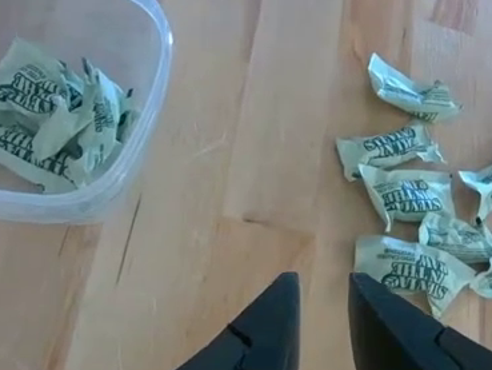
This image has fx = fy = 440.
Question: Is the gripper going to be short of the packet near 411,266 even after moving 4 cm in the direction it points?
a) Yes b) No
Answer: a)

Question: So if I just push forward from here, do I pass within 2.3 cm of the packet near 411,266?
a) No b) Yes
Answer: a)

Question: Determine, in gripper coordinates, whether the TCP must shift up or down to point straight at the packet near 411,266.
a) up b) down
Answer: b)

